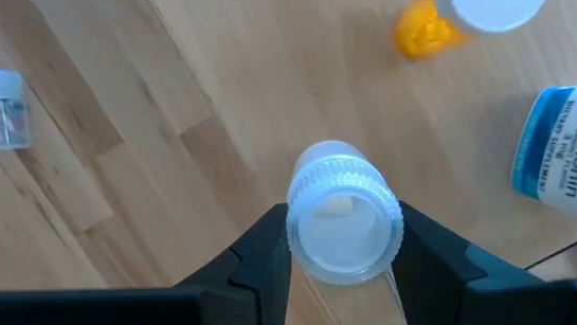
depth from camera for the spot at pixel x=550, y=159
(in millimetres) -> ~122 mm
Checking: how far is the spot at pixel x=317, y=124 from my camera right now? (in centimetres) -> ~15.1 cm
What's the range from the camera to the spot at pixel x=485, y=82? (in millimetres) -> ~146 mm
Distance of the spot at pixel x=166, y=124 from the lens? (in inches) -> ~11.9 in
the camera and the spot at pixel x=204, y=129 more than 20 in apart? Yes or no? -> no
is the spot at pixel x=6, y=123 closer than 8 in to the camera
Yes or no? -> no
